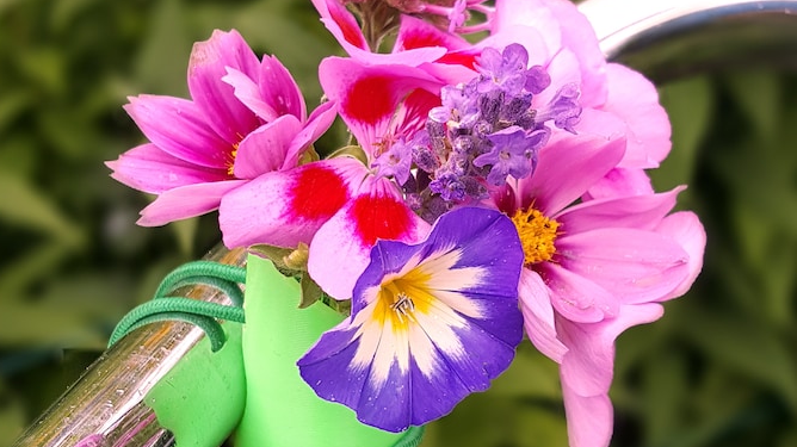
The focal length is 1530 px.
How far is the green bike vase near (308, 441) from me, looking through this camera? (Unit: centimeters) Reply in plain English. -> Judging by eye, the green bike vase near (308, 441) is 25.1 centimeters from the camera.
How far away from the viewer does the bouquet of flowers sit? (Unit: centimeters) Reply in plain English. -> From the lens, the bouquet of flowers is about 22.6 centimeters away.
How far is it from the bouquet of flowers near (430, 172) over to the pink cosmos flower near (593, 271)? (Unit: centimeters) Reply in plain English. -> The actual distance between the bouquet of flowers near (430, 172) and the pink cosmos flower near (593, 271) is close to 3.6 centimeters.
the depth at the pink cosmos flower near (593, 271)? (Unit: centimeters) Reply in plain English. -> The distance from the camera to the pink cosmos flower near (593, 271) is 24.4 centimeters.
